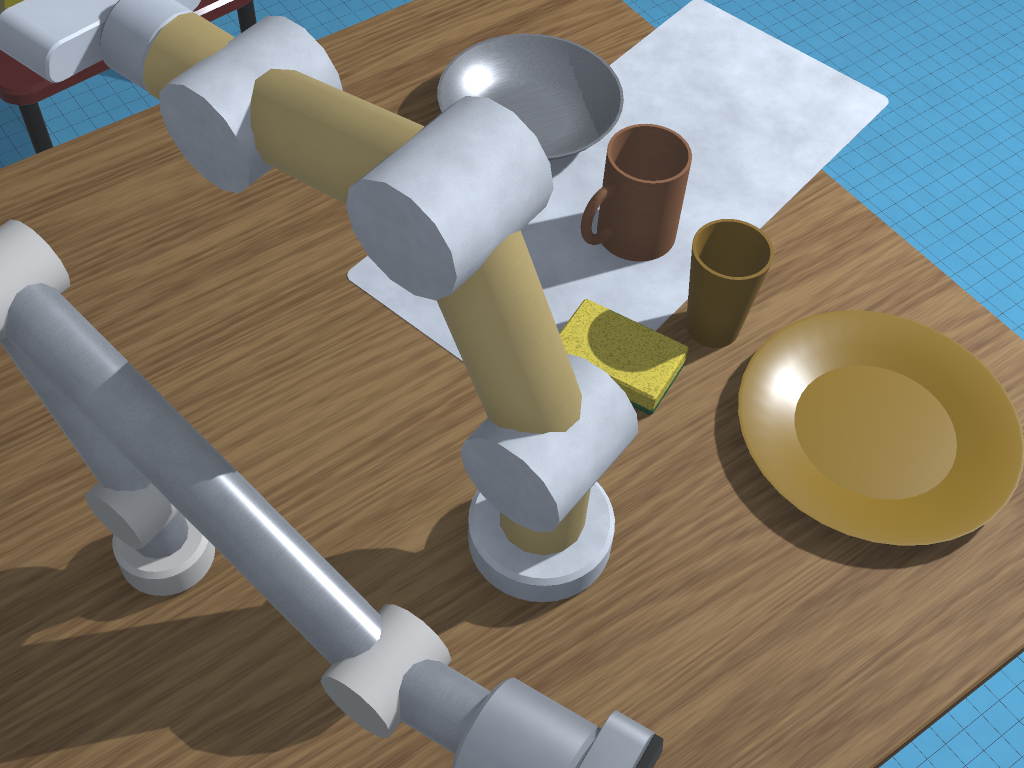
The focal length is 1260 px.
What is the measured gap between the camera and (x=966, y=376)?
1085 millimetres

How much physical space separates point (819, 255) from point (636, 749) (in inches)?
24.16

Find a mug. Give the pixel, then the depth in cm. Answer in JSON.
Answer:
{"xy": [639, 204], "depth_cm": 110.8}

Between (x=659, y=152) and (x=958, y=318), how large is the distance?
311 millimetres

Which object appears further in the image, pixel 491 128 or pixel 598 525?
pixel 598 525

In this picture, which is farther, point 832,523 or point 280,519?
point 832,523

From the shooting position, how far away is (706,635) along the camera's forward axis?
3.112ft

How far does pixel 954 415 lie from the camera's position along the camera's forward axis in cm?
107.1

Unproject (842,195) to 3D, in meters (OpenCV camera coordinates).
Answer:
(0.323, -0.184, 1.229)

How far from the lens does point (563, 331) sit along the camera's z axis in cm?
108.3

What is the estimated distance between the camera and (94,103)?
8.113 feet

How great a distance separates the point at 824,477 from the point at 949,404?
0.462 feet

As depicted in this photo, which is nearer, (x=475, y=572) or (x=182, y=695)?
(x=182, y=695)

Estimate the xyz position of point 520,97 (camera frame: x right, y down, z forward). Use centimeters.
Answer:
(0.9, -29.4, 128.9)

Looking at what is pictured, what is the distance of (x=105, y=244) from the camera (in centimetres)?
115.8

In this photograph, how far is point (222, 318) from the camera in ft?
3.648

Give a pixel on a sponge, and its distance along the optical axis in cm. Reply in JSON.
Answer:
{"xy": [625, 352], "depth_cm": 107.2}

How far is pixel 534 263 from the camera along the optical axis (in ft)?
3.812

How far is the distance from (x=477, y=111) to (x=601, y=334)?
1.213 feet
